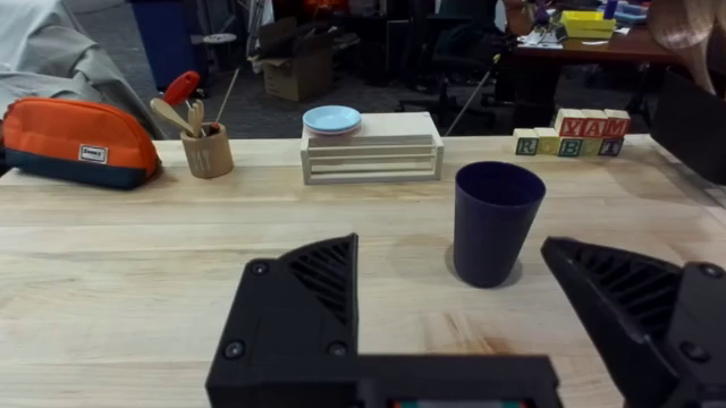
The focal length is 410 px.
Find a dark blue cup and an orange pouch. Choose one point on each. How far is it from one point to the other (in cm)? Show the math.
Dark blue cup: pixel (500, 188), depth ≈ 39.5 cm
Orange pouch: pixel (76, 141), depth ≈ 53.6 cm
Difference across the image ≈ 50.7 cm
Depth difference = 53.6 - 39.5 = 14.1 cm
Straight-line distance = √(difference across the image² + depth difference²) = √(50.7² + 14.1²) = 52.6 cm
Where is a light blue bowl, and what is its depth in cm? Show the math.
Position in the image: (331, 118)
Opposite edges: (303, 118), (360, 118)
Apparent size = 360 - 303 = 57 px
Actual size ≈ 7.7 cm
Depth = focal length × actual size / apparent size = 410 × 7.7 / 57 = 55.4 cm
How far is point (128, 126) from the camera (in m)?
0.527
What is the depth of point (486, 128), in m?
2.716
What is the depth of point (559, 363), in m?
0.331
